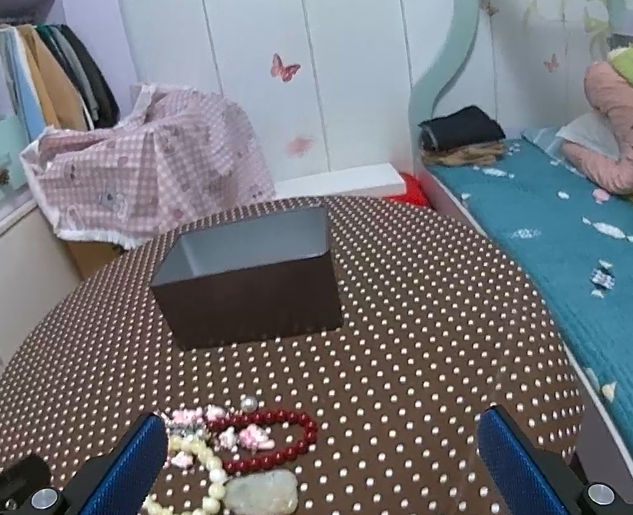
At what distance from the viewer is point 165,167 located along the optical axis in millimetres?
920

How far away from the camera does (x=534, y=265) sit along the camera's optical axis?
79.2 centimetres

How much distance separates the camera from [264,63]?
58.26 inches

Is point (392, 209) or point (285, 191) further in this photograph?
point (285, 191)

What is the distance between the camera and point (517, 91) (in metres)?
1.494

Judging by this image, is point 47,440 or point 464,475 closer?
point 464,475

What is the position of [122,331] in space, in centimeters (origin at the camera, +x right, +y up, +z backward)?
(-19.9, -7.0, -35.7)

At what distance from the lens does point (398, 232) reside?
1.384 feet

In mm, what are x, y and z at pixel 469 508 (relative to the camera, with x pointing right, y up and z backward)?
(79, -124, -155)

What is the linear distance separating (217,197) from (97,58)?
934 mm

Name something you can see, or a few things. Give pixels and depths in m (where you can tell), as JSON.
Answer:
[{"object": "open dark box", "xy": [251, 282], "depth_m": 0.280}, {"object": "jade pendant", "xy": [263, 495], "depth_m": 0.177}, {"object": "pale yellow-green bead strand", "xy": [191, 505]}, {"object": "red bead bracelet", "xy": [292, 450]}]

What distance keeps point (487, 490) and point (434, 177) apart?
1394 mm

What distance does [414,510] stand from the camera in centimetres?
16.2

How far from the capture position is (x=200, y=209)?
1.056 metres

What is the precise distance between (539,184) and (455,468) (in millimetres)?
1278

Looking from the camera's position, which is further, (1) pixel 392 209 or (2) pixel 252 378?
(1) pixel 392 209

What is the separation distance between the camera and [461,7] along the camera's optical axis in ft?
4.313

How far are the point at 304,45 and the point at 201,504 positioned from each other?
1630mm
